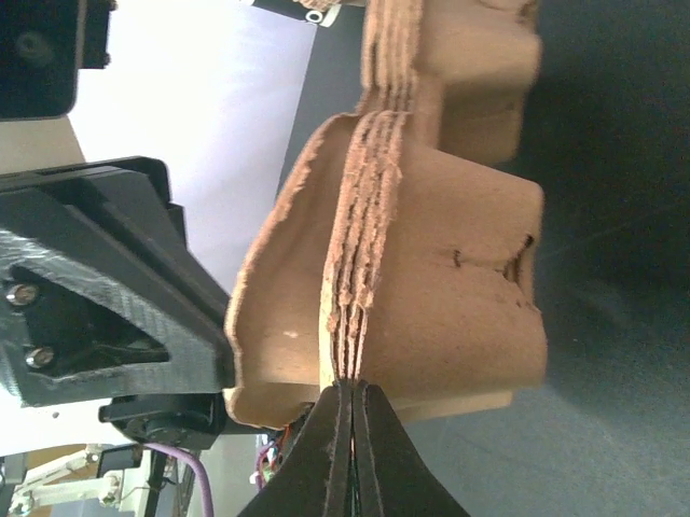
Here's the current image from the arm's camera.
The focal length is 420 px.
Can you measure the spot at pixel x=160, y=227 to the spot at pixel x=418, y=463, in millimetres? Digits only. 100
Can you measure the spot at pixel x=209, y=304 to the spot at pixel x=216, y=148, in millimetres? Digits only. 549
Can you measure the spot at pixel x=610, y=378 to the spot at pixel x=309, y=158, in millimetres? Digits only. 135
